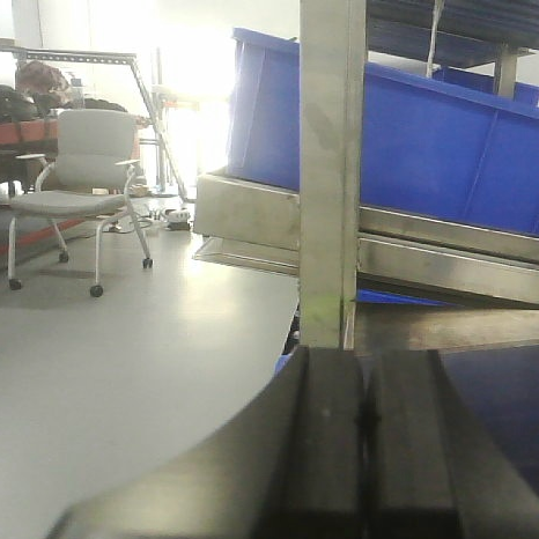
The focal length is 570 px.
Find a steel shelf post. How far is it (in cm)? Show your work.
Location: (332, 174)
Edges: (301, 173), (359, 174)
Size in the image = sqrt((359 - 301)^2 + (174 - 173)^2) = 58 px
Real size ≈ 6.1 cm
Depth = focal length * real size / size in the image = 570 * 6.1 / 58 = 59.9 cm
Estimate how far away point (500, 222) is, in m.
0.74
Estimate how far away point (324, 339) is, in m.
0.64
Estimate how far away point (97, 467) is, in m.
1.42
